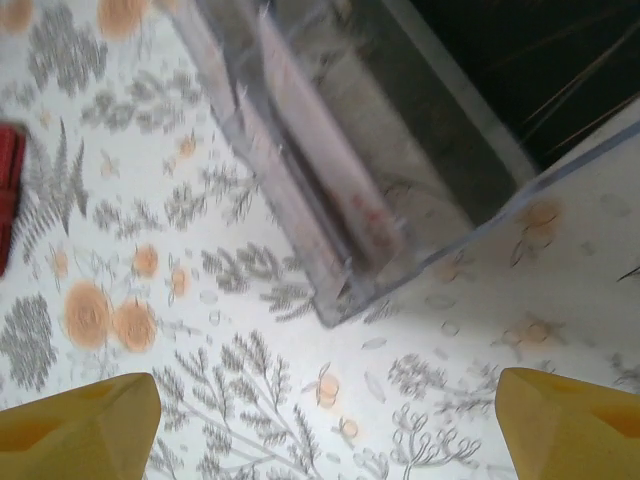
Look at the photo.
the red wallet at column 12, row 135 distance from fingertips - 29.2 centimeters
